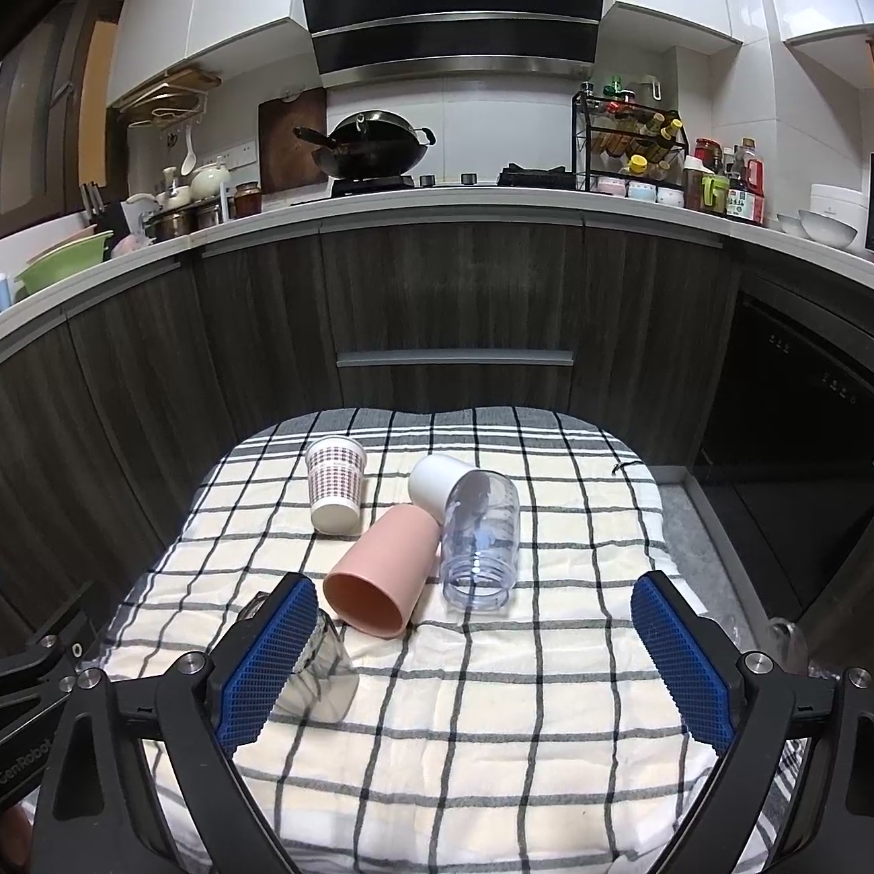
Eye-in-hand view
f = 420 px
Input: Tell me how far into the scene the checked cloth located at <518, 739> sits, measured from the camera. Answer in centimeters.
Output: 24.8 centimeters
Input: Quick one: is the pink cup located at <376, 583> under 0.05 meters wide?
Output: no
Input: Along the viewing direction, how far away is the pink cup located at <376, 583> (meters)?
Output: 0.286 meters
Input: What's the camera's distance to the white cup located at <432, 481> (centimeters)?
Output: 40.8 centimeters
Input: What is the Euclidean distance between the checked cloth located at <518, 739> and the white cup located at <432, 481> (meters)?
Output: 0.252 meters
